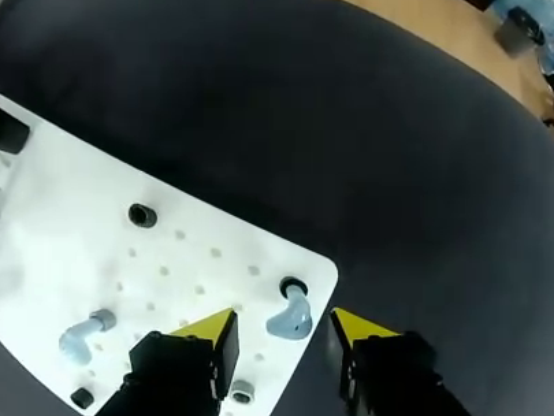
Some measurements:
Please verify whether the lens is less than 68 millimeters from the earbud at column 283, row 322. no
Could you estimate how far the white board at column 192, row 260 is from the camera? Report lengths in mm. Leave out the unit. 137
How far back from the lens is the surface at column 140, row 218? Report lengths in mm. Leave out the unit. 130
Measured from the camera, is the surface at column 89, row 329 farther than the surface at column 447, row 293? no
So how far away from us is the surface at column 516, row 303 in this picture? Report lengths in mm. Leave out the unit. 148
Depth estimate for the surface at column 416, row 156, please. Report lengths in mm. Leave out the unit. 157
